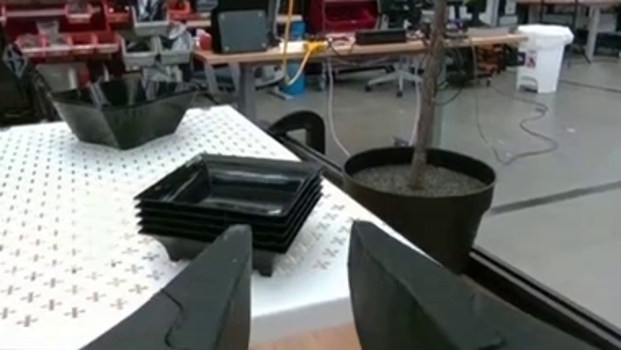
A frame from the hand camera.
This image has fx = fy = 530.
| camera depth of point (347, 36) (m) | 2.64 |
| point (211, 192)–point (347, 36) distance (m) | 2.50 |
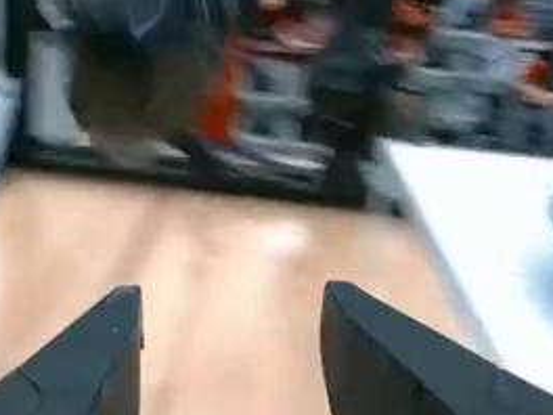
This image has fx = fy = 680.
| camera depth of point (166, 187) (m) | 0.74 |
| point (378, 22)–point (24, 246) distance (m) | 0.40 |
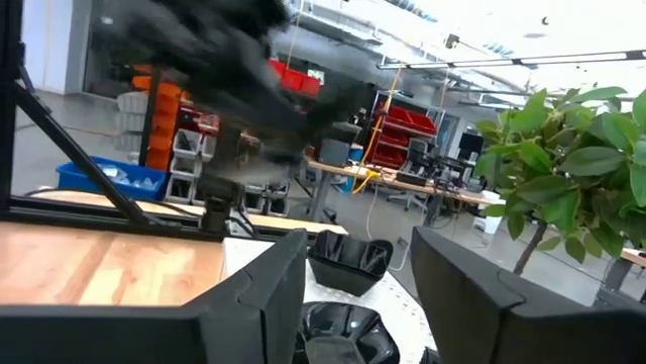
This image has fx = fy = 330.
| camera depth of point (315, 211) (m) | 2.93 |
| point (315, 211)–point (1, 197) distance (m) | 2.44 |
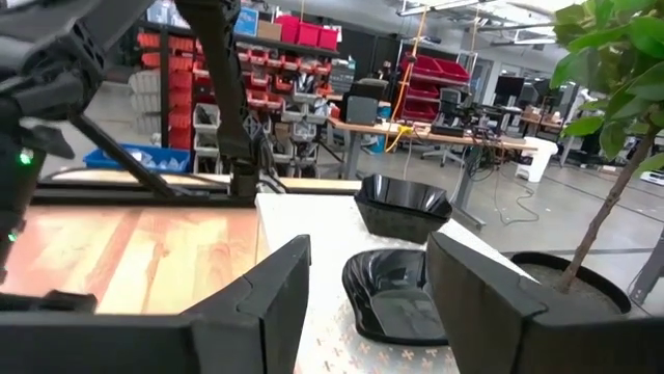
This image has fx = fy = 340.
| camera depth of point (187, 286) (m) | 0.41 |
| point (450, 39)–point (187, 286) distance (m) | 5.30 |
